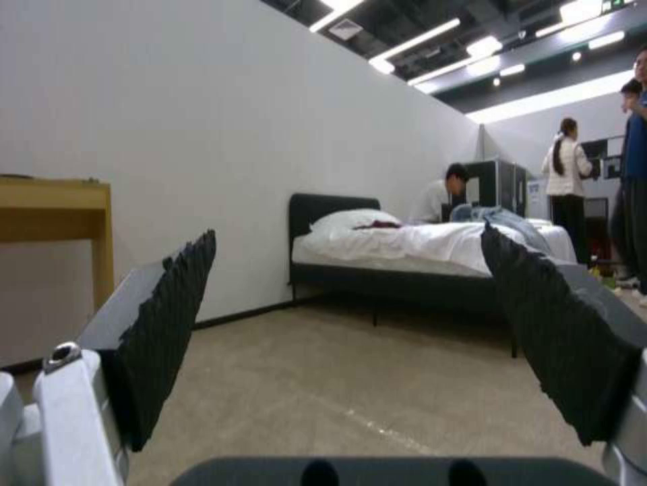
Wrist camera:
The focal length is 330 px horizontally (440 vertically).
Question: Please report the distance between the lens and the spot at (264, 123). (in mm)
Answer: Approx. 2973mm

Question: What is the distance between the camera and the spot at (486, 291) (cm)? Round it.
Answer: Approx. 190cm

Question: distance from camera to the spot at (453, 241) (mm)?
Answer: Approx. 2041mm

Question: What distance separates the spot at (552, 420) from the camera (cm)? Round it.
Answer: Approx. 121cm

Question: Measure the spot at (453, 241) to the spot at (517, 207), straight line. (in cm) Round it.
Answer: Approx. 401cm

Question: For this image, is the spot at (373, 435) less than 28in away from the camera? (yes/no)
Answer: No

